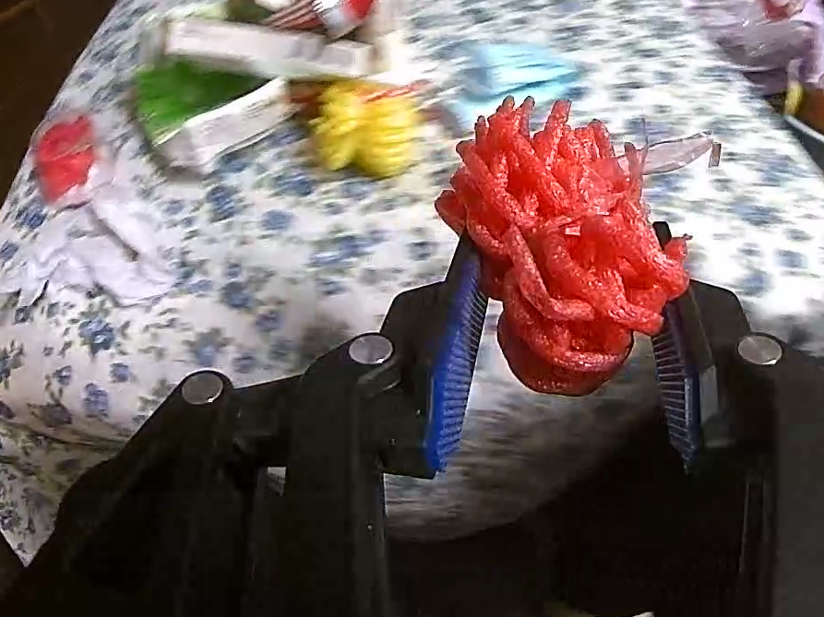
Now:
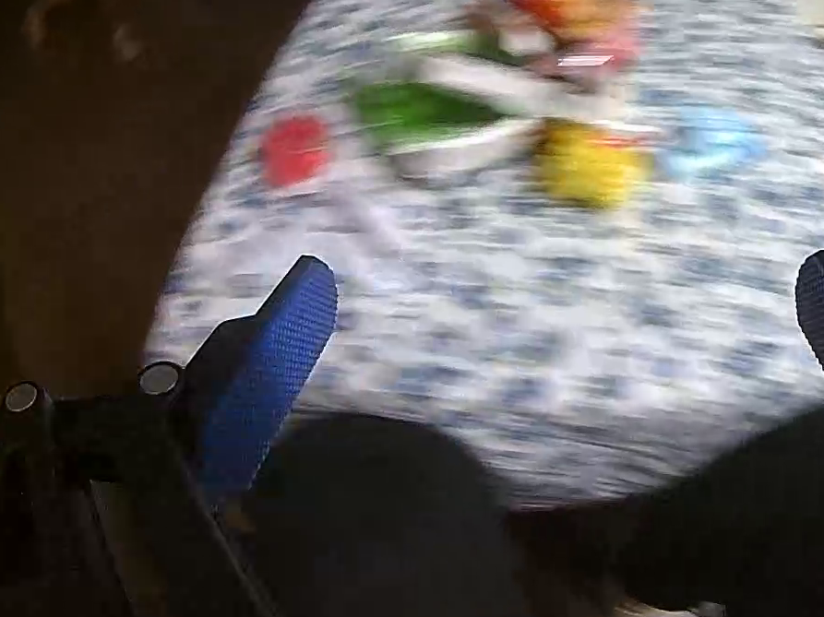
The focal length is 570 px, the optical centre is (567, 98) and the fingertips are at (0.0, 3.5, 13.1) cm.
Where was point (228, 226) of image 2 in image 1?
[9, 249]
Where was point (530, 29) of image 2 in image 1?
out of view
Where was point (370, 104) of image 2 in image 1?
[143, 98]
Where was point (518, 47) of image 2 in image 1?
[270, 2]
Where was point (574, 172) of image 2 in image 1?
[339, 134]
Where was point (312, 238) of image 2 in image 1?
[68, 246]
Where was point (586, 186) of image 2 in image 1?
[356, 150]
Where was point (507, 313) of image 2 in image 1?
[274, 310]
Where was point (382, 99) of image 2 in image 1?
[153, 90]
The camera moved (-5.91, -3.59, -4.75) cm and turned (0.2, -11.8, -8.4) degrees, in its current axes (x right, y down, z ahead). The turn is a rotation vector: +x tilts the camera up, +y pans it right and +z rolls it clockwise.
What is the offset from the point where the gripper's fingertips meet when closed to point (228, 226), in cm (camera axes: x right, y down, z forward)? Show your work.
In image 1: (9, 249)
Lens distortion: large, but it has little effect on this depth
Without the rotation = (9, 249) rotated by (-0.2, 11.8, 8.4) degrees = (189, 165)
Disparity in y = 165 - 226 = -61 px
Pixels from centre = 165 - 98 = 67 px
Depth = (focal length · move down - pixels from centre · move ahead) / disparity = (570 · (-3.59) - 67 · (-4.75)) / (-61) = (-2046.3 - (-318.25)) / (-61) = -1728.05 / (-61) = 28.3 cm
Right of the camera ≈ -19.7 cm
Down from the camera ≈ 7.5 cm
From the fingertips = (right, down, depth) - fingertips = (-19.7, 7.5, 28.3) - (0.0, 3.5, 13.1) = (-19.7, 4.0, 15.2) cm
Between the fingers? no
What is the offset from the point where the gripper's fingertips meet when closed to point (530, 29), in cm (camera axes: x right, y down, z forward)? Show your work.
In image 1: out of view, so can't triangulate
Estimated depth ≈ 31.6 cm
Right of the camera = (x - centre x) · depth / focal length = (530 - 567) · 31.6 / 570 = -2.1 cm
Down from the camera = (y - centre y) · depth / focal length = (29 - 98) · 31.6 / 570 = -3.8 cm
From the fingertips = (right, down, depth) - fingertips = (-2.1, -3.8, 31.6) - (0.0, 3.5, 13.1) = (-2.1, -7.3, 18.5) cm
Between the fingers? no
